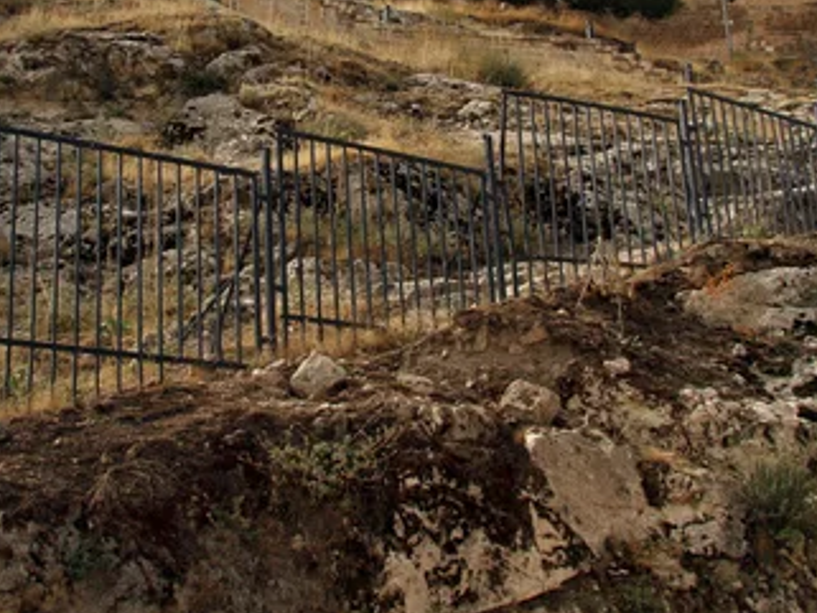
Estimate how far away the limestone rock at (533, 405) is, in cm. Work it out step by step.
Edges: (498, 402), (561, 402)
Physical size ≈ 26.9 cm
Apparent size = 561 − 498 = 63 px
Focal length ≈ 1270 px
Depth = focal length × physical size / apparent size = 1270 × 26.9 / 63 = 542.3 cm
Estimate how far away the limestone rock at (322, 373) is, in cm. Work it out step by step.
Edges: (299, 397), (335, 360)
Physical size ≈ 22.7 cm
Apparent size = √((335 − 299)² + (397 − 360)²) = 52 px
Depth = focal length × physical size / apparent size = 1270 × 22.7 / 52 = 554.4 cm
